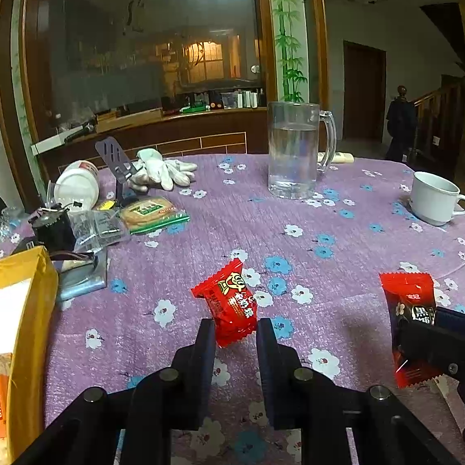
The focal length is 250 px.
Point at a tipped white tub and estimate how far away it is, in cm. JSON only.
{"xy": [77, 187], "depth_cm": 35.1}
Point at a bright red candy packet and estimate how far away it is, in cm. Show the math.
Position in the image: (227, 301)
Edge pixels: (215, 273), (246, 337)
Span in pixels = √((246 - 215)² + (337 - 273)²) = 71 px
Actual span ≈ 3.6 cm
Depth = focal length × actual span / span in pixels = 250 × 3.6 / 71 = 12.7 cm
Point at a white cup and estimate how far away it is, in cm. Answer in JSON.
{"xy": [433, 197], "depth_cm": 27.9}
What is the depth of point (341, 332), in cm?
18.3
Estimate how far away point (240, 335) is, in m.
0.120
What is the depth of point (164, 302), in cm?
21.7
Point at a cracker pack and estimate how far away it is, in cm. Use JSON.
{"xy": [150, 211], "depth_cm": 33.4}
